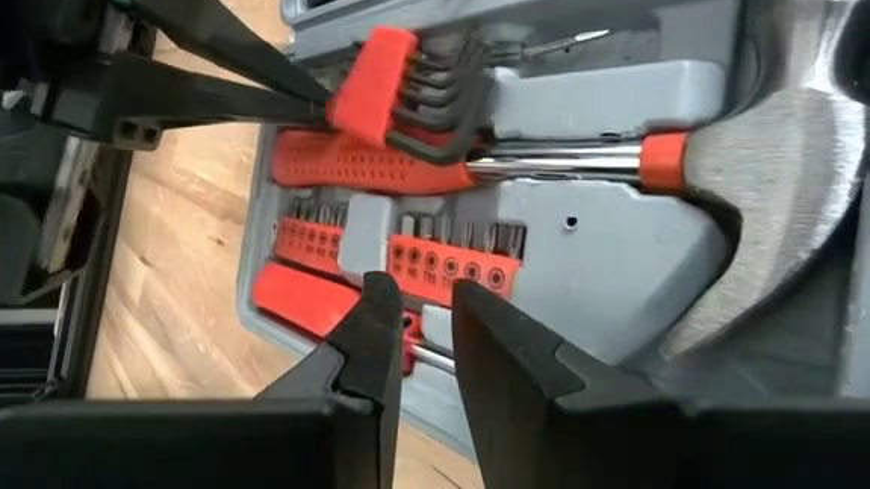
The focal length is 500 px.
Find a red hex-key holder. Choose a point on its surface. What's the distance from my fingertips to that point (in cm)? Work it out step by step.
Where the fingertips would meet: at (435, 302), depth ≈ 10.9 cm
Red hex-key holder: at (341, 103), depth ≈ 16.2 cm
Ahead = object depth - fingertip depth = 16.2 - 10.9 = 5.3 cm
Right of the fingertips ≈ -2.6 cm
Down from the fingertips ≈ -5.6 cm
Distance = sqrt(ahead^2 + right^2 + down^2) = sqrt(5.3^2 + (-2.6)^2 + (-5.6)^2) = 8.1 cm
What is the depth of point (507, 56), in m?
0.137
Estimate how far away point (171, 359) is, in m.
0.326
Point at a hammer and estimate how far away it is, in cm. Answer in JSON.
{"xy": [795, 203], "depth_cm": 8.1}
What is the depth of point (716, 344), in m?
0.090
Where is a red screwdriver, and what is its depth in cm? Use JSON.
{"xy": [310, 300], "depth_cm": 18.0}
